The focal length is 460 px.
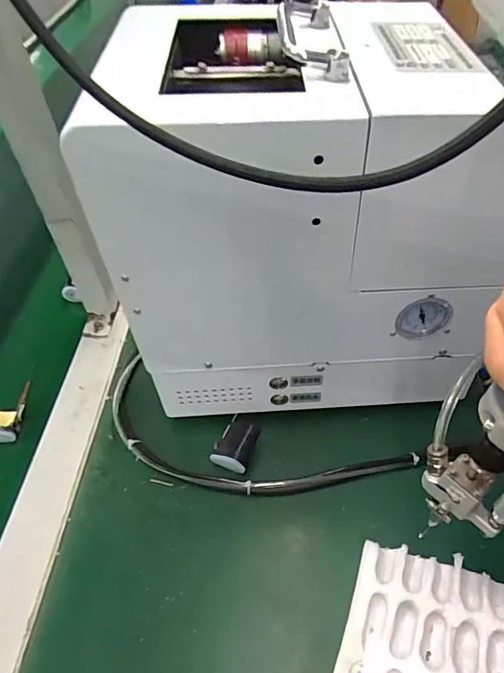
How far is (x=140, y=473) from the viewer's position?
435mm

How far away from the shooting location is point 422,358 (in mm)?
399

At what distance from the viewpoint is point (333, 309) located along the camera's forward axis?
0.36 metres

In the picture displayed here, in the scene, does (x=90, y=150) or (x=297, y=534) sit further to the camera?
(x=297, y=534)

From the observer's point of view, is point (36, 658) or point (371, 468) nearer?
point (36, 658)

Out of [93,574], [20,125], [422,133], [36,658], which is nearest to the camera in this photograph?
[422,133]

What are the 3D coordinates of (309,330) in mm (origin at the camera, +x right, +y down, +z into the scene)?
(48, -3, 374)

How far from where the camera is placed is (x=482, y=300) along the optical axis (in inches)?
13.68

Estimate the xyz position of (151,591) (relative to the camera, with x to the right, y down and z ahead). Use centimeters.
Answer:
(-7.9, 20.5, 35.7)

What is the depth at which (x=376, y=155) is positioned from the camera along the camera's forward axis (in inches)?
10.84

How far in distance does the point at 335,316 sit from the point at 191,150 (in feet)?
0.66

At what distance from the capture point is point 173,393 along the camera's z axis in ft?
1.43

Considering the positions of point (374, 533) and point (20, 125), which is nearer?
point (374, 533)

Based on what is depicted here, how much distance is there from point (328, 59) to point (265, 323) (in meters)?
0.17

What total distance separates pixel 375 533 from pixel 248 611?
122 millimetres

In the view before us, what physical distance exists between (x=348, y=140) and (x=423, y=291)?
0.13 meters

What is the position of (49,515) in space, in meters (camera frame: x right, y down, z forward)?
(-0.176, 0.160, 0.412)

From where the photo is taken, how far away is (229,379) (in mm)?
420

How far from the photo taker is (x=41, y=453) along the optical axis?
17.68 inches

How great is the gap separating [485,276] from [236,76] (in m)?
0.23

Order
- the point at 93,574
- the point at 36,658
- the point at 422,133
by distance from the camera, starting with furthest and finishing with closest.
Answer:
the point at 93,574 → the point at 36,658 → the point at 422,133

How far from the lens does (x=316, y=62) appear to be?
11.49 inches

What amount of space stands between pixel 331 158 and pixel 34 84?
28.9cm
